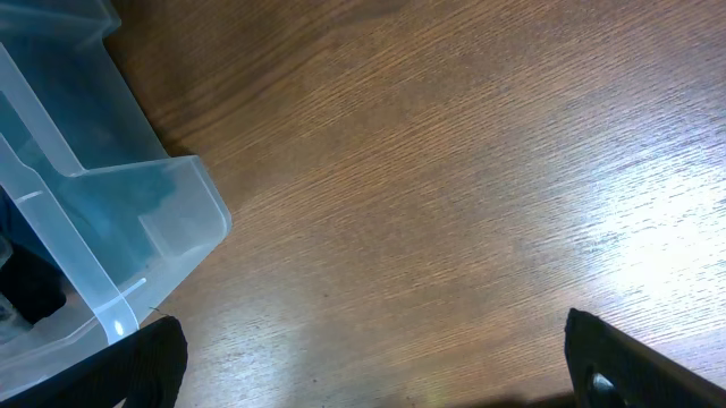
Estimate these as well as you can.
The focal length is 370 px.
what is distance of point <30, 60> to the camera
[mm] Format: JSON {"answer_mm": 219}
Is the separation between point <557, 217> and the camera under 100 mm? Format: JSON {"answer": false}
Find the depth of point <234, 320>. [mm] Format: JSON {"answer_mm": 332}
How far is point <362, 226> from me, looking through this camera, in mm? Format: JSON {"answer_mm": 279}
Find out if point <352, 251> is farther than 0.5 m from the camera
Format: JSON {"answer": false}
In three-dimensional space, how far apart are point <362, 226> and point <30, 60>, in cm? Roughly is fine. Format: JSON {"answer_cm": 23}
